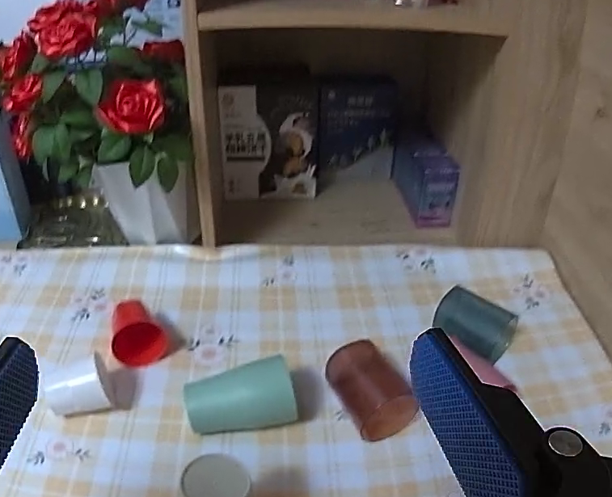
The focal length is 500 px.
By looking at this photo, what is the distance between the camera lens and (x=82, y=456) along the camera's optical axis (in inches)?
17.49

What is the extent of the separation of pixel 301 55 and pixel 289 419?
69.8 cm

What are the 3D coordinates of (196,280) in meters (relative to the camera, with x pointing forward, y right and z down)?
(0.690, -0.153, 0.046)

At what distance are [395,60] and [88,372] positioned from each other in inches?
31.21

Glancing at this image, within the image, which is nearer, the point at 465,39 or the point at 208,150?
the point at 208,150

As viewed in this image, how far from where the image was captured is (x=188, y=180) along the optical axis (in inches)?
28.12

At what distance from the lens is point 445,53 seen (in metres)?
0.820

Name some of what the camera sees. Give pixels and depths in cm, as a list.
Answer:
- brown translucent cup [370,388]: 47.5 cm

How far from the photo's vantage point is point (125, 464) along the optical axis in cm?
44.5

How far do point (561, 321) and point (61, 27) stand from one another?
753mm

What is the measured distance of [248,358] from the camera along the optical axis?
57.9 centimetres

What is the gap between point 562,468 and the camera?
0.072 meters

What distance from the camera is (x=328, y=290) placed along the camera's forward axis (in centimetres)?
68.8

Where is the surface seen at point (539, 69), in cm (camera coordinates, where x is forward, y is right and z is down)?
(61.5, 33.7, -23.9)

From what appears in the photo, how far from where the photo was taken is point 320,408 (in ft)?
1.720

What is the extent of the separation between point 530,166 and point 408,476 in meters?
0.485

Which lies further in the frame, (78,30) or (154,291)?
(154,291)

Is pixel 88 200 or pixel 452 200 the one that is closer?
pixel 452 200
